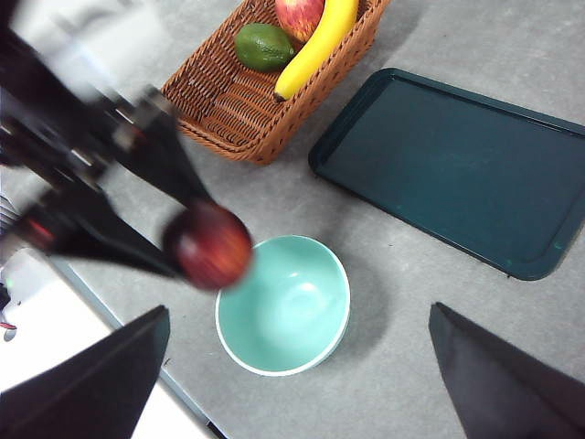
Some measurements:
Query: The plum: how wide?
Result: 5.3 cm
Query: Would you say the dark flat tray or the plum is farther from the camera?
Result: the dark flat tray
